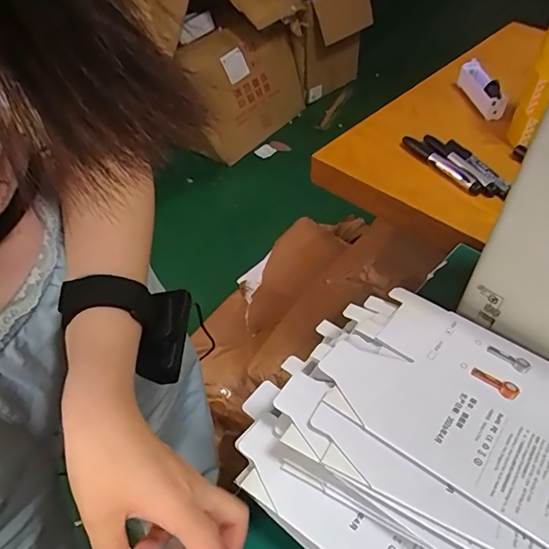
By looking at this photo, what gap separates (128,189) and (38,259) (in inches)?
3.17

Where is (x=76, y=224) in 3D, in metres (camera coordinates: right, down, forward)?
(-0.144, -0.036, 0.352)

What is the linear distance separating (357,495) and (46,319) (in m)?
0.248

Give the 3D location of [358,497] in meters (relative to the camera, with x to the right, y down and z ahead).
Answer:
(0.051, 0.134, 0.268)

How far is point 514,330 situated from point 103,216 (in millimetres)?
328

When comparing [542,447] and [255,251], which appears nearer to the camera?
[542,447]

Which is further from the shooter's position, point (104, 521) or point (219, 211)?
point (219, 211)

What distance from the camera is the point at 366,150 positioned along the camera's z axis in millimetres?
608

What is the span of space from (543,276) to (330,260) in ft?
3.202

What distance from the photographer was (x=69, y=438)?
0.261 metres

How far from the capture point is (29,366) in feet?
1.095

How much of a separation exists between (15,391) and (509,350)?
360 millimetres

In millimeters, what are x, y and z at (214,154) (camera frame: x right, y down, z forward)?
(-239, -481, 1928)

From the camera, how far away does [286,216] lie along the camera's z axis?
1849 millimetres

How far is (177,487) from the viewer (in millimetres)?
253

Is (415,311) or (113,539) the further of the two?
(415,311)

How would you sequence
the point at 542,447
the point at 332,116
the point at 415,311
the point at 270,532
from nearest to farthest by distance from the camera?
the point at 542,447
the point at 270,532
the point at 415,311
the point at 332,116

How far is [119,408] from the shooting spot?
272 mm

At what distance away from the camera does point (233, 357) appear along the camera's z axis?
111.6 cm

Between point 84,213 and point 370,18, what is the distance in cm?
205.3

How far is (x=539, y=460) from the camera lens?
0.868 ft

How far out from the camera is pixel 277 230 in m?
1.823

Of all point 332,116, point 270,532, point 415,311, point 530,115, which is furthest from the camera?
point 332,116
